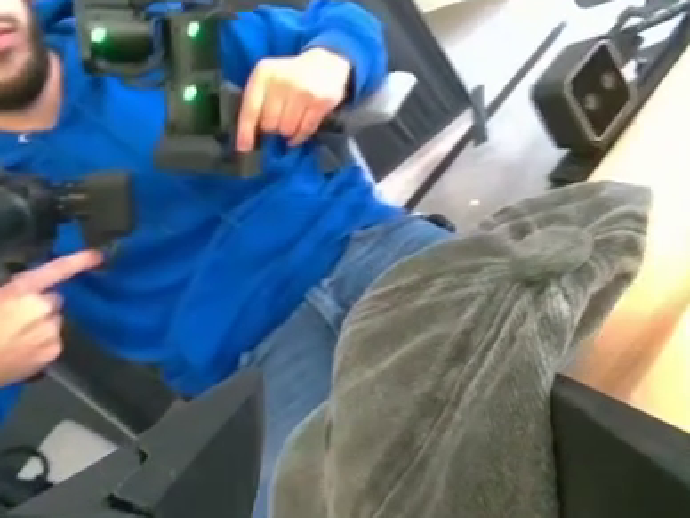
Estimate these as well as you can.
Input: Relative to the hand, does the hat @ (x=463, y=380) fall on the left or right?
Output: right
